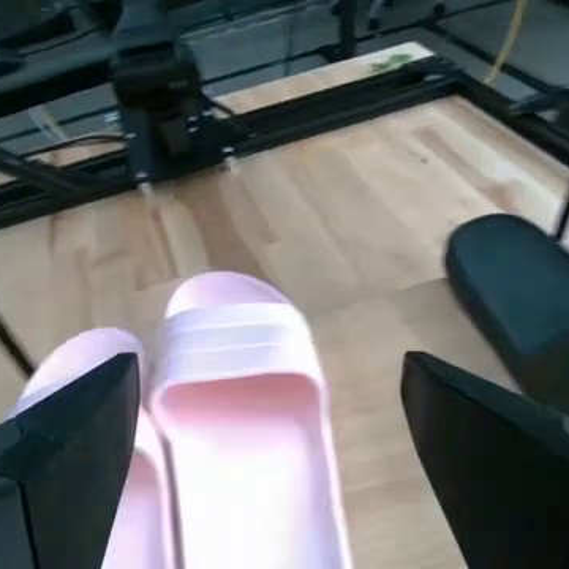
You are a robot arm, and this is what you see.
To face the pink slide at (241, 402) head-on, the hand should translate 0.4cm left and 10.7cm down.
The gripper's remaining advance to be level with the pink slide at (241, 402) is 15.2cm.
